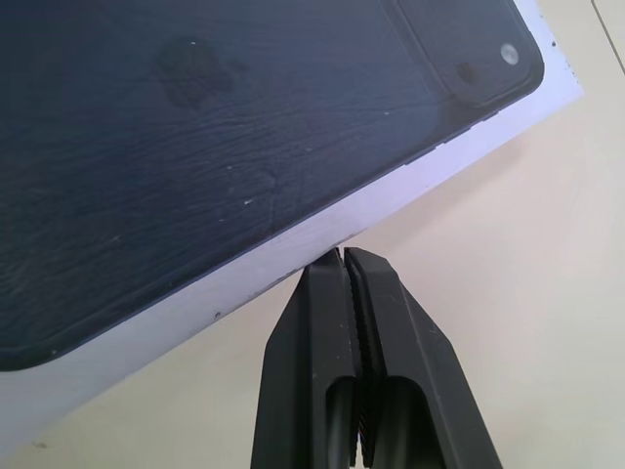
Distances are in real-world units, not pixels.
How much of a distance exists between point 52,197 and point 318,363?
0.059 meters

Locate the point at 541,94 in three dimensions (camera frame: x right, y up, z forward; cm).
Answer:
(7.9, 4.7, 12.8)

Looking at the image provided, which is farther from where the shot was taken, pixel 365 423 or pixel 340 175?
pixel 340 175

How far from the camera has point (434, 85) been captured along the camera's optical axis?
0.365ft

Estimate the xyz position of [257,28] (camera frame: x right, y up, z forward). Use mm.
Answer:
(-12, 50, 93)

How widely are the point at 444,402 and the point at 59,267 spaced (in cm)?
7.1

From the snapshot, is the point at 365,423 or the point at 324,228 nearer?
the point at 365,423

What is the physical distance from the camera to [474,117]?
11.4 centimetres

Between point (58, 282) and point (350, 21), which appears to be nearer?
point (58, 282)

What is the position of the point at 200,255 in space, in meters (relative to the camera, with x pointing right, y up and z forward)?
(-0.022, -0.005, 0.081)

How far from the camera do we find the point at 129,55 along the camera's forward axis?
82 mm

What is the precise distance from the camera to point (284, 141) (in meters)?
0.091

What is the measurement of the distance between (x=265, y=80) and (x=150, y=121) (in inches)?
1.11

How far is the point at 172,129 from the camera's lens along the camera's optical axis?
8.2cm

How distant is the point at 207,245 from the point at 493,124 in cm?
9.2

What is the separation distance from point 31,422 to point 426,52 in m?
0.131

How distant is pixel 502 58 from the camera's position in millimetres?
124

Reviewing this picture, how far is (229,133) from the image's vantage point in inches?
3.41

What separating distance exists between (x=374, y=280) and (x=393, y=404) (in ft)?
0.077

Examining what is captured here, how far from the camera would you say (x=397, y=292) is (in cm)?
7.4

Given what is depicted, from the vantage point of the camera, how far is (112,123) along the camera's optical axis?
0.078 meters
